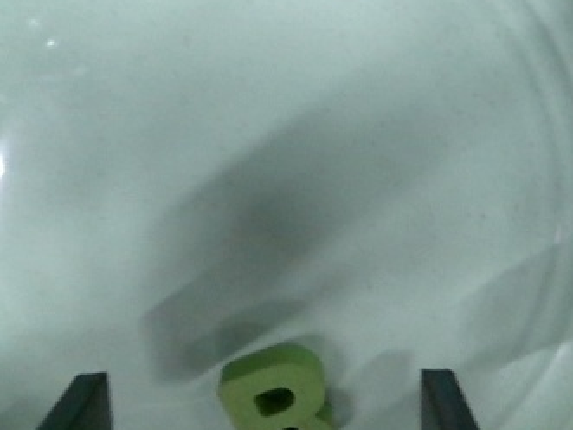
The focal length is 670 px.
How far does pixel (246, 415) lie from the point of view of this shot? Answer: roughly 16.9 cm
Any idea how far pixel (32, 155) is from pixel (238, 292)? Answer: roughly 5.7 cm
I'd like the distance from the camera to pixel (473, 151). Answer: roughly 15.0 cm
